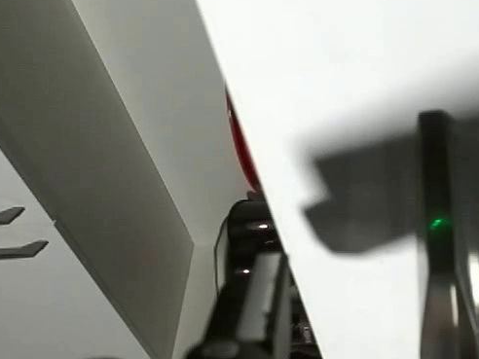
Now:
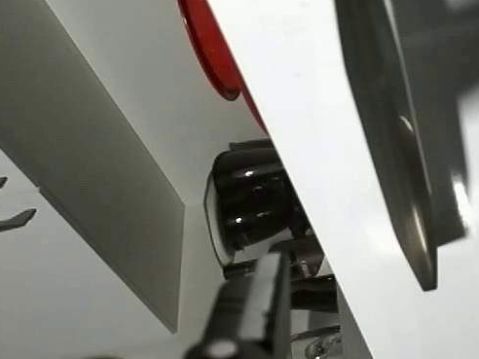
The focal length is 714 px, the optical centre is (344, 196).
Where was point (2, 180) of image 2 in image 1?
[19, 210]
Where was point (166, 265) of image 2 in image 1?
[169, 304]
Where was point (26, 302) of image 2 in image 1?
[24, 326]
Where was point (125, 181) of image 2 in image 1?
[139, 218]
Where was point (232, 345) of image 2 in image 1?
on the gripper
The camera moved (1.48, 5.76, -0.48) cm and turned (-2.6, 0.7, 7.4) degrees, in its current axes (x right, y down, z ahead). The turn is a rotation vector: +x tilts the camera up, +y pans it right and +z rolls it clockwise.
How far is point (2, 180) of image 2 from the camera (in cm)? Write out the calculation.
In image 1: (19, 210)
Lens distortion: small
Corrected for the turn = (19, 210) rotated by (2.6, -0.7, -7.4) degrees = (11, 220)
Parallax in y = 220 - 180 = 40 px
Pixels from centre = 220 - 196 = 24 px
Depth = (focal length × move down - pixels from centre × move ahead) / parallax = (714 × 5.76 - 24 × (-0.48)) / 40 = (4112.64 - (-11.52)) / 40 = 4124.16 / 40 = 103.1 cm
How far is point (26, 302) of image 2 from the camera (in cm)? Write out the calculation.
In image 1: (24, 326)
Lens distortion: small
Corrected for the turn = (24, 326) rotated by (2.6, -0.7, -7.4) degrees = (34, 334)
Parallax in y = 334 - 302 = 32 px
Pixels from centre = 334 - 196 = 138 px
Depth = (focal length × move down - pixels from centre × move ahead) / parallax = (714 × 5.76 - 138 × (-0.48)) / 32 = (4112.64 - (-66.24)) / 32 = 4178.88 / 32 = 130.6 cm
